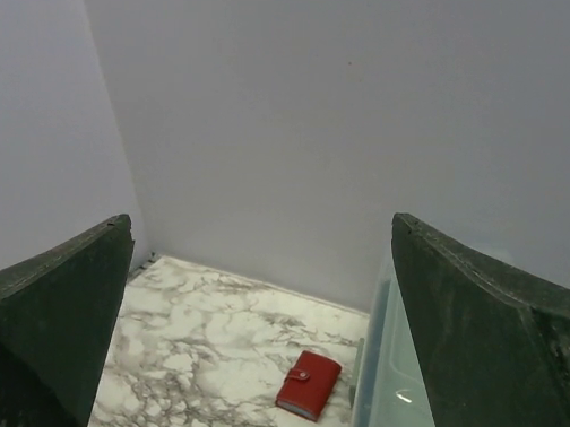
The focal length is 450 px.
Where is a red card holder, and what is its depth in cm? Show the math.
Position in the image: (304, 392)
Endpoints: (295, 413), (322, 355)
Span in the image = √((322 − 295)² + (413 − 355)²) = 64 px
Actual span ≈ 10.7 cm
Depth = focal length × actual span / span in the image = 450 × 10.7 / 64 = 75.2 cm
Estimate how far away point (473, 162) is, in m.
0.662
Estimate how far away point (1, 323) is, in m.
0.079
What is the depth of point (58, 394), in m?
0.099
